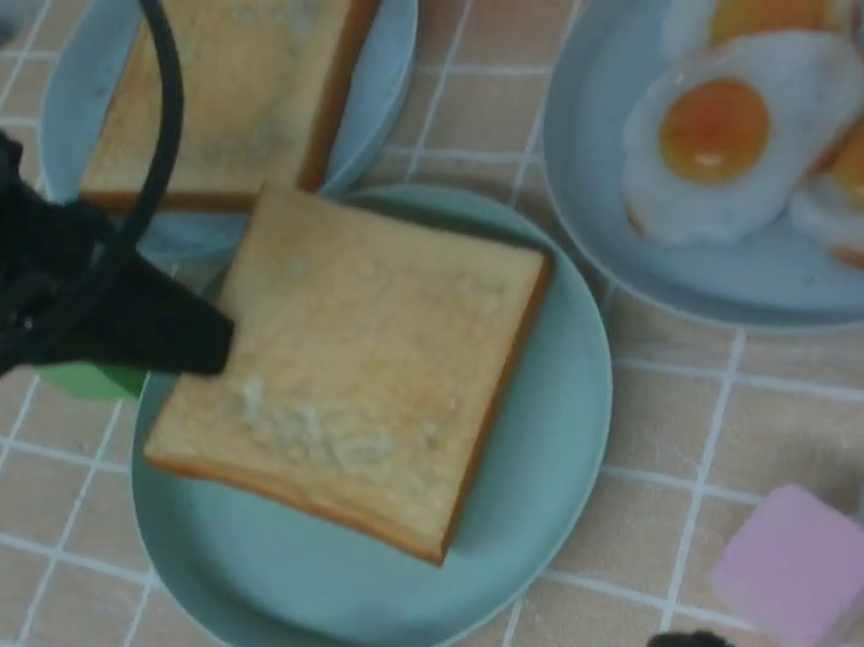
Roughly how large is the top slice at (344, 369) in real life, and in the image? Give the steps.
Actual span ~ 11.1 cm
Endpoints: (293, 507), (401, 221)
Apparent span = sqrt((401 - 293)**2 + (507 - 221)**2) = 306 px
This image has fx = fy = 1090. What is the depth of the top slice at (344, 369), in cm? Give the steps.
Distance from the camera = focal length * actual span / apparent span = 1090 * 11.1 / 306 = 39.5 cm
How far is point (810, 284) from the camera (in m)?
0.37
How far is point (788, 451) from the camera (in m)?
0.35
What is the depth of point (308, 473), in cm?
36.4
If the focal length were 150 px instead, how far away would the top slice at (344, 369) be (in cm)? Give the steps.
Distance from the camera = focal length * actual span / apparent span = 150 * 11.1 / 306 = 5.4 cm
